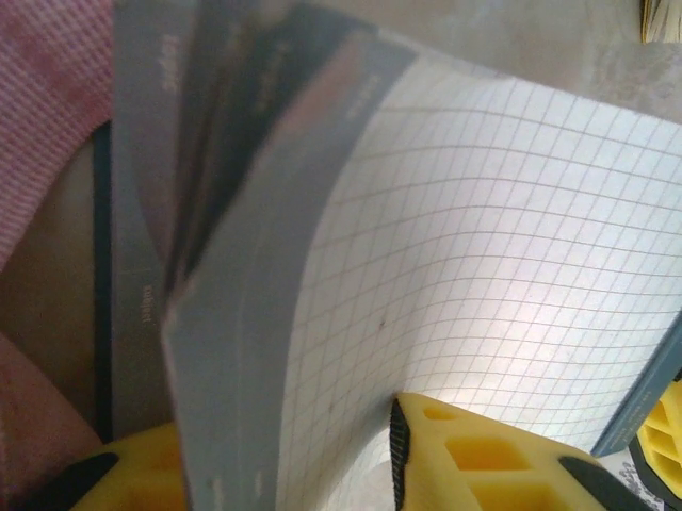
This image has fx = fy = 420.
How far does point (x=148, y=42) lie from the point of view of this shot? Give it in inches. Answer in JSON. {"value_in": 2.7}
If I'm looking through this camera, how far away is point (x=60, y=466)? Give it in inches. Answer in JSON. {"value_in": 2.5}
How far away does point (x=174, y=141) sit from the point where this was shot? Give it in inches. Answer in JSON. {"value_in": 3.0}
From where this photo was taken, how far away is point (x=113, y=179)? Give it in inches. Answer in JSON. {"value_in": 2.8}
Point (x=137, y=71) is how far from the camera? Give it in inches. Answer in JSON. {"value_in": 2.8}
